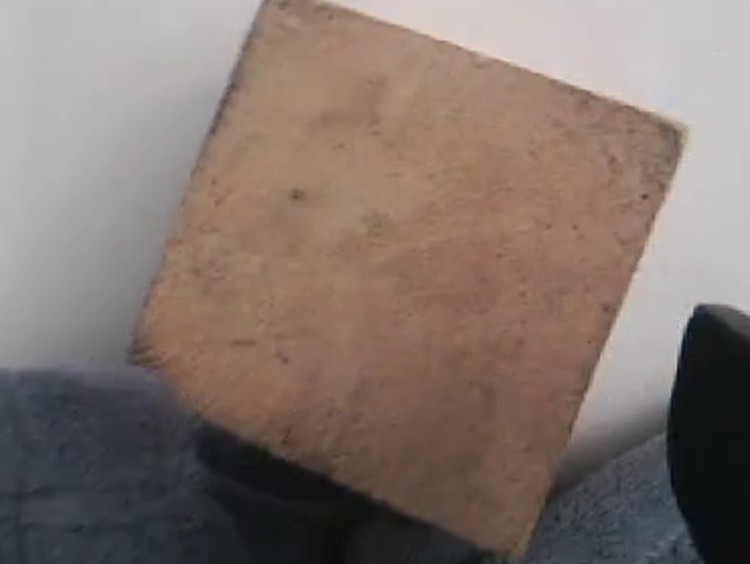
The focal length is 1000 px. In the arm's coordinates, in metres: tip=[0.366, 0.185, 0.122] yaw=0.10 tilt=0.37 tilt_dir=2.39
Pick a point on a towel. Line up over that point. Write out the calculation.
Towel: pixel (132, 540)
Spot straight below the gripper: (393, 329)
Error right in the picture ≈ -0.042 m
Error up in the picture ≈ -0.037 m
Picture right, in the arm's axes = (cos(yaw), sin(yaw)) = (cos(0.10), sin(0.10)) = (0.995, 0.100)
Picture up, in the arm's axes = (-sin(yaw), cos(yaw)) = (-0.100, 0.995)
Move = error right × picture right + error up × picture up = -0.042 × (0.995, 0.100) + (-0.037) × (-0.100, 0.995) = (-0.038, -0.041) m
Target = tip + move = (0.366, 0.185) + (-0.038, -0.041) = (0.328, 0.144) m
Distance to move = √((-0.038)² + (-0.041)²) = 0.056 m
Lined up already (within 0.02 m)? 0.056 ≥ 0.02, so no
